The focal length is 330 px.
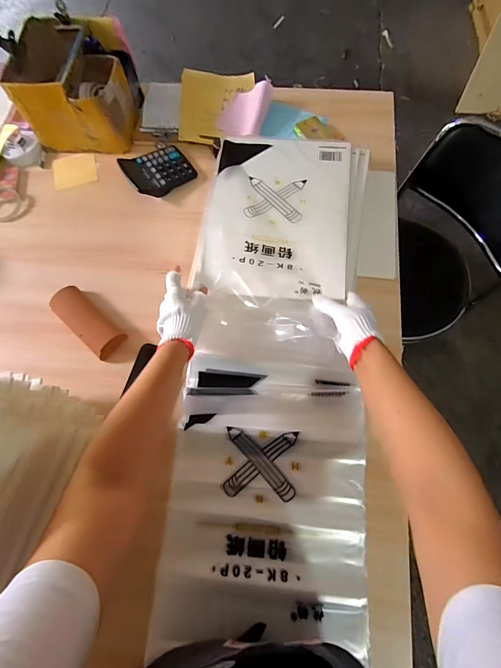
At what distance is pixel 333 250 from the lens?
1.970 ft

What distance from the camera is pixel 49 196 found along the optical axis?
77.1 centimetres

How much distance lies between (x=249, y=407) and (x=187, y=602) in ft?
0.917

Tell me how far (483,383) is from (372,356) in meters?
1.266

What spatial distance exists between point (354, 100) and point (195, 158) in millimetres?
437

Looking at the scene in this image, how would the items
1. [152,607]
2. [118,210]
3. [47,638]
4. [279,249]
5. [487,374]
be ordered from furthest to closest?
1. [487,374]
2. [118,210]
3. [279,249]
4. [152,607]
5. [47,638]

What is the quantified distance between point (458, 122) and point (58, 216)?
92.1cm

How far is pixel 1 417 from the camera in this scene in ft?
1.049

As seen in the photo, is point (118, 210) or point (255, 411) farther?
point (118, 210)

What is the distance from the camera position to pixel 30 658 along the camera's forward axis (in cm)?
19.5

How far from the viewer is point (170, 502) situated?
20.09 inches

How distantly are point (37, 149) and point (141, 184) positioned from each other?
0.324m

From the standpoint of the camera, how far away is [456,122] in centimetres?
74.7

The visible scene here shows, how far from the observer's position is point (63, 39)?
0.768m

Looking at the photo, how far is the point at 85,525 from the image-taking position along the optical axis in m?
0.288

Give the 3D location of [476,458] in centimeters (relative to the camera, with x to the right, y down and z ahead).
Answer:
(92.9, 51.0, 137.3)

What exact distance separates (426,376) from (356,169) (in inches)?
45.30

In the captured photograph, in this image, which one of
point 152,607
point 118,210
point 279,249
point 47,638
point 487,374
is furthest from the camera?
point 487,374

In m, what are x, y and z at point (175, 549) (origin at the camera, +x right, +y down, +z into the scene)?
(-0.109, 0.315, 0.488)

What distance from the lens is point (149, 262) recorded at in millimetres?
691

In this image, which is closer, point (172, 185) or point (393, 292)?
point (393, 292)

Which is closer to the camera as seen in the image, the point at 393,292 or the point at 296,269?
the point at 296,269

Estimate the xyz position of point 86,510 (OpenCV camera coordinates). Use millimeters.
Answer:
(-146, 157, 297)
